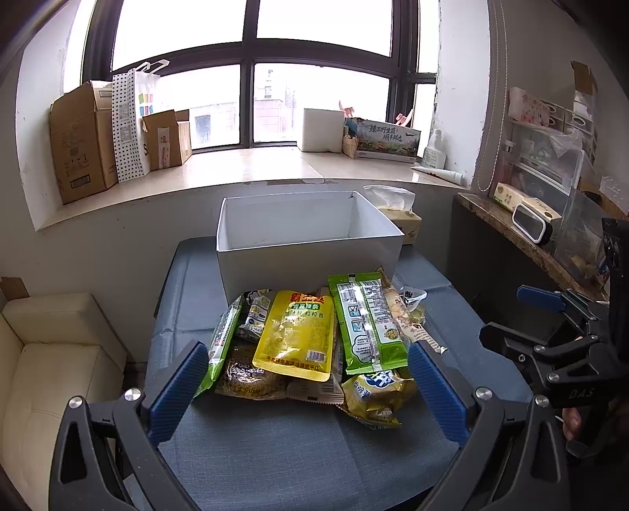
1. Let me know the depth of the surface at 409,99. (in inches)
34.8
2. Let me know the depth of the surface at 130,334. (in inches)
27.0
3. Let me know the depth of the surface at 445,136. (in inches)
28.7
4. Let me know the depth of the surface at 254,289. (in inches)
14.0
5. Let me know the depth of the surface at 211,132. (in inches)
34.5
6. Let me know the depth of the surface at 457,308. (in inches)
15.9
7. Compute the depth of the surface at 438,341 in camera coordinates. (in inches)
13.6
